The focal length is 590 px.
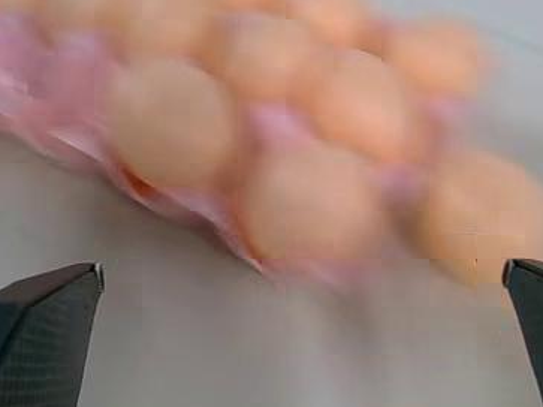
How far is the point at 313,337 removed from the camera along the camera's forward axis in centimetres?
17.7

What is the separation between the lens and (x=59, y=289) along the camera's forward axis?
0.272 feet

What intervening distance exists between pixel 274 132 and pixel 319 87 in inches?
0.86

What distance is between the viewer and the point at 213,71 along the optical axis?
197 mm

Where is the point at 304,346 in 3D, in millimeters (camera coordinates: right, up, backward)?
(10, -43, -174)

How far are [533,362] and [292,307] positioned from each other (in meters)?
0.10

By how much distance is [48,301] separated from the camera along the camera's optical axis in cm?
7.8

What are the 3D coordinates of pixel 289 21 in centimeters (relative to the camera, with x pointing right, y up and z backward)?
(0.6, 6.3, -20.8)

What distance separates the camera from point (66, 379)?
0.08 metres

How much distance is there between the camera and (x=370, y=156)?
185 millimetres

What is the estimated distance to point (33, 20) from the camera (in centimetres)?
22.2

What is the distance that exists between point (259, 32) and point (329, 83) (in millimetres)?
30

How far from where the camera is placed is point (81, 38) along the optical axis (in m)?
0.21

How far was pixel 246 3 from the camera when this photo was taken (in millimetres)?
234

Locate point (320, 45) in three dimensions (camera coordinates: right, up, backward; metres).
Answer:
(0.017, 0.053, -0.202)

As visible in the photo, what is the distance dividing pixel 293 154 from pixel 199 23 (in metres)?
0.07

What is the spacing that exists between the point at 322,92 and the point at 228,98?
1.18 inches
